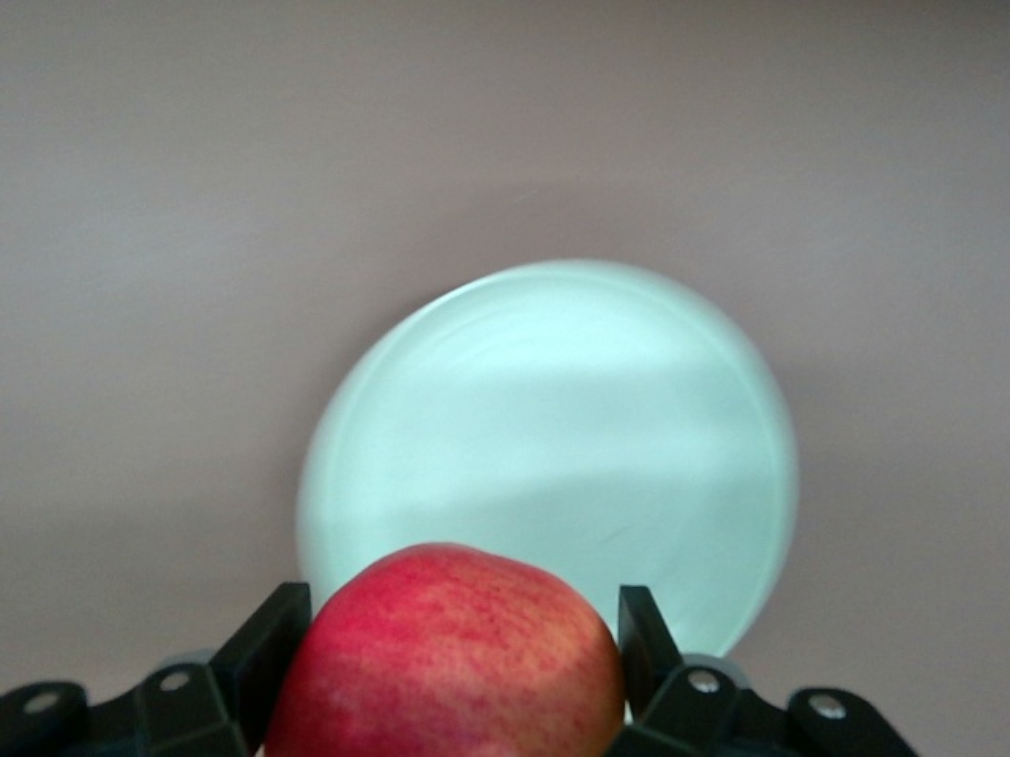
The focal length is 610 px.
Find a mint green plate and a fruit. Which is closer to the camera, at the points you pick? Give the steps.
Mint green plate: at (570, 417), depth: about 30.0 cm
Fruit: at (453, 650), depth: about 11.4 cm
Comparison: 11.4 < 30.0
Answer: fruit
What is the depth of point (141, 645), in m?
0.285
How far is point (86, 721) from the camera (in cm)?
10.2
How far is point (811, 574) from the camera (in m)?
0.331
